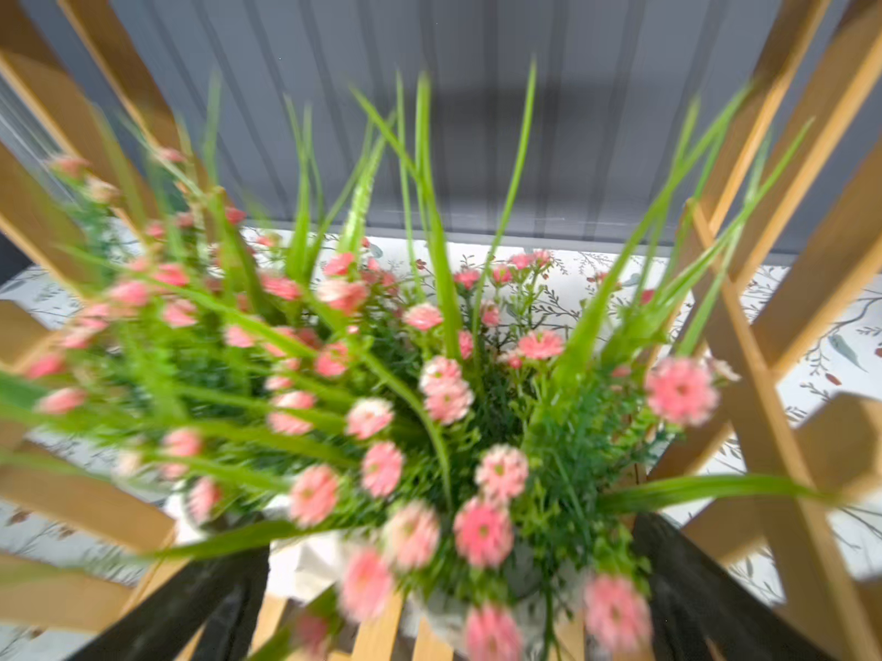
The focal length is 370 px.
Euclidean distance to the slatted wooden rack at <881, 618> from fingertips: 85 millimetres.
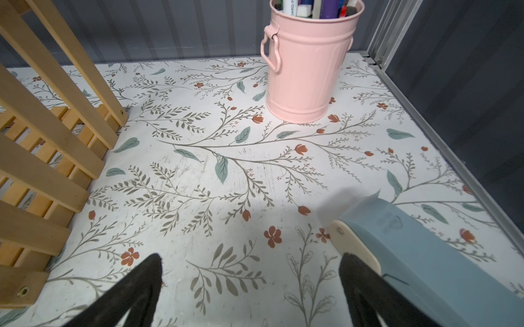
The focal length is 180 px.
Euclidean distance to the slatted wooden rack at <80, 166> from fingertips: 201 millimetres.
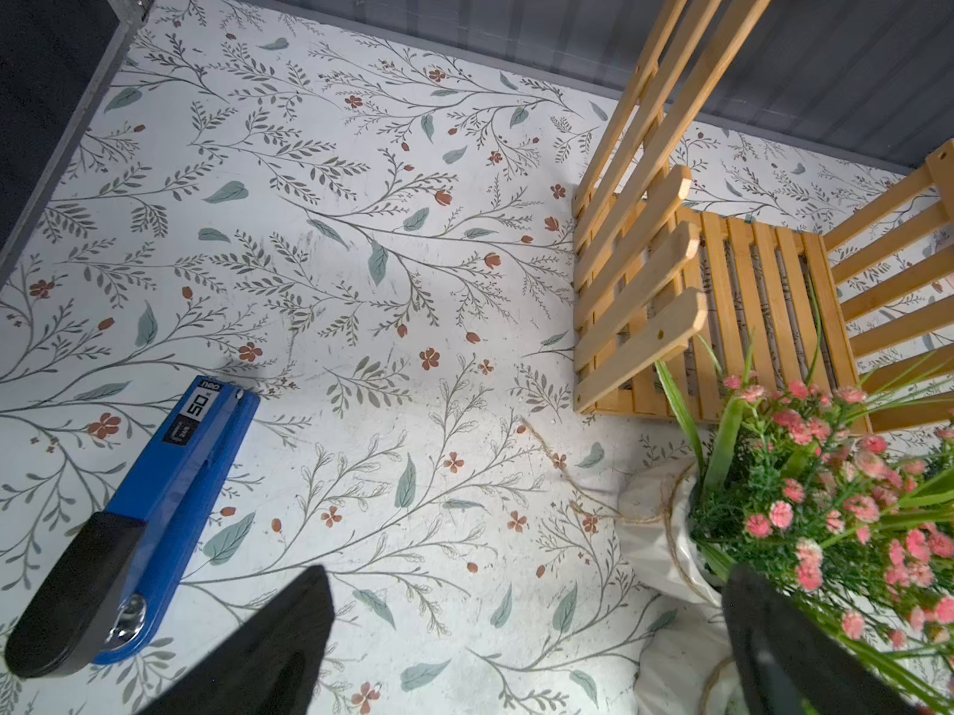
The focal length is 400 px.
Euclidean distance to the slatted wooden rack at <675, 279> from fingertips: 168 millimetres.
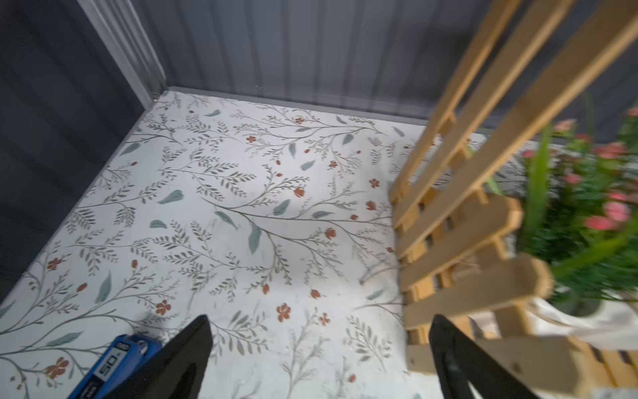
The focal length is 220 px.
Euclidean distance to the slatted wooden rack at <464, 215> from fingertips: 127 millimetres.
